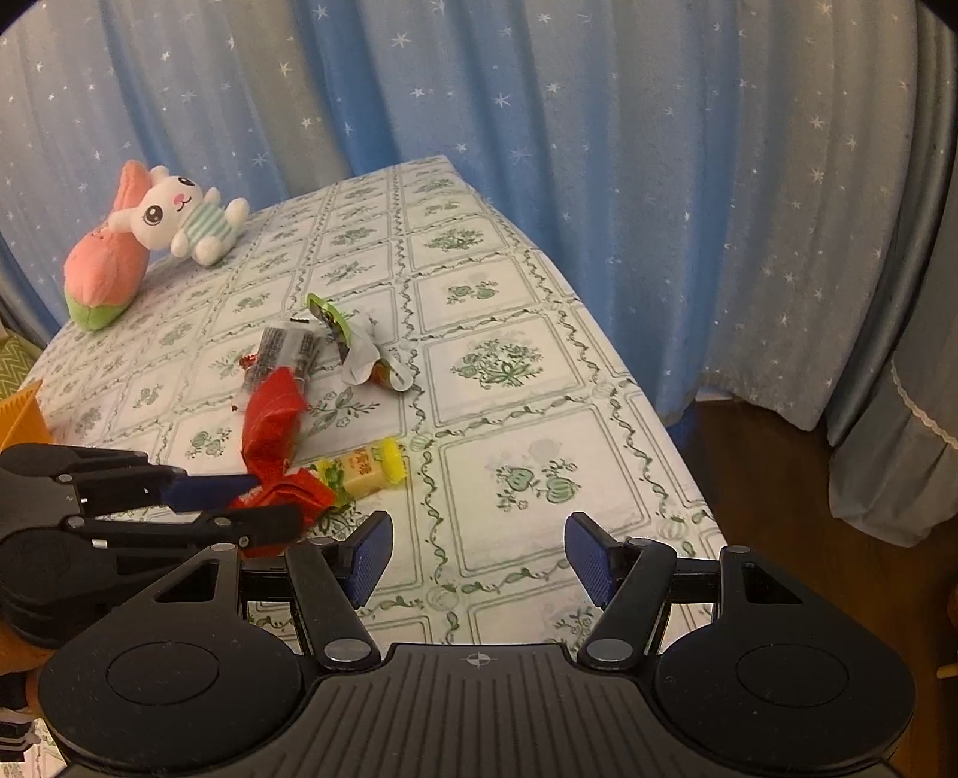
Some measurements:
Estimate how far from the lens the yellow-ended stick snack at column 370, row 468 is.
About 21.7 centimeters

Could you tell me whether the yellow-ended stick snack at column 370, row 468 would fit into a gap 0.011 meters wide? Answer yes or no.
No

